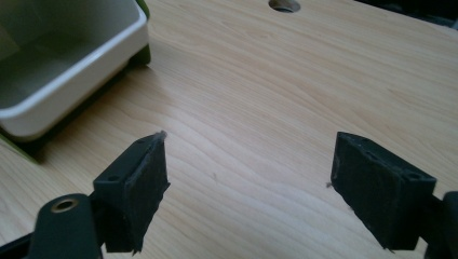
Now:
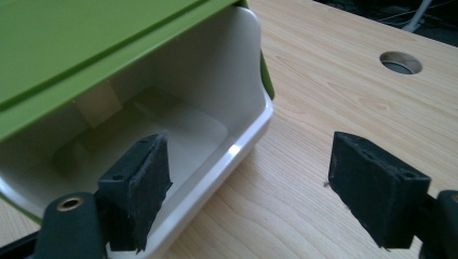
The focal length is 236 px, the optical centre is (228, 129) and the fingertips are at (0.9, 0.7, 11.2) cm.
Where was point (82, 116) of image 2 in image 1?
out of view
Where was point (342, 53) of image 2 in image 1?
[237, 0]
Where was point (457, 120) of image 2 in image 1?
[320, 42]
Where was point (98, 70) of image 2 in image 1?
out of view
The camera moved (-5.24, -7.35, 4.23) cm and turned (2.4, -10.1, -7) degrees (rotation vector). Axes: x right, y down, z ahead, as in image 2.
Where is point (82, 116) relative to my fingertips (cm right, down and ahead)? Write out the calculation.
Same point in image 1: out of view, so can't triangulate
Depth ≈ 22.2 cm
Right of the camera ≈ -13.9 cm
Down from the camera ≈ -1.3 cm
Offset = (right, down, depth) - fingertips = (-13.9, -1.3, 22.2) - (0.9, 0.7, 11.2) = (-14.8, -2.0, 11.0) cm
Between the fingers? no
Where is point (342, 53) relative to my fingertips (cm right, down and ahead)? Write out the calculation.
Same point in image 1: (237, 0)
Lens distortion: small
Corrected for the turn = (237, 0) rotated by (-2.4, 10.1, 7) degrees = (294, 14)
Disparity in x = 294 - 342 = -48 px
Pixels from centre = 294 - 228 = 66 px
Depth = (focal length · move right - pixels from centre · move ahead) / disparity = (236 · (-5.24) - 66 · 4.23) / (-48) = (-1236.64 - 279.18) / (-48) = -1515.82 / (-48) = 31.6 cm
Right of the camera ≈ 15.5 cm
Down from the camera ≈ -10.3 cm
Offset = (right, down, depth) - fingertips = (15.5, -10.3, 31.6) - (0.9, 0.7, 11.2) = (14.6, -11.0, 20.4) cm
Between the fingers? no
